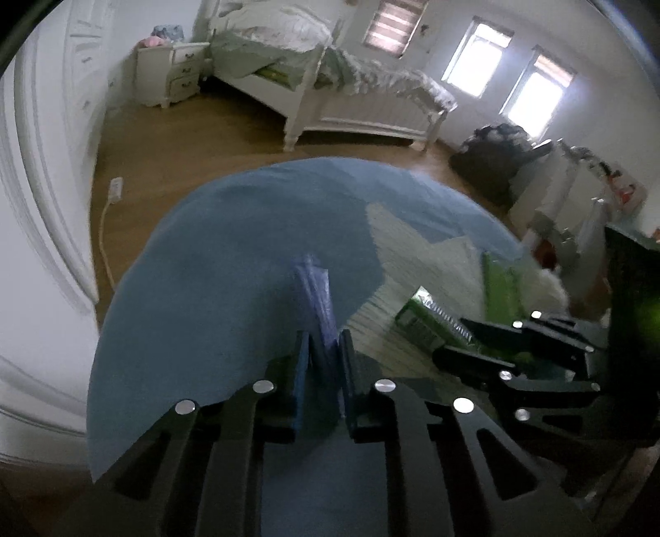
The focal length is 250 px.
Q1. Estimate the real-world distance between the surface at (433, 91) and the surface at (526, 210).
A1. 161 cm

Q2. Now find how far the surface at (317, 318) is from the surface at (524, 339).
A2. 15 cm

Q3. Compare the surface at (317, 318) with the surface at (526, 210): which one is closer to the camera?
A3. the surface at (317, 318)

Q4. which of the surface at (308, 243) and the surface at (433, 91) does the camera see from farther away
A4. the surface at (433, 91)

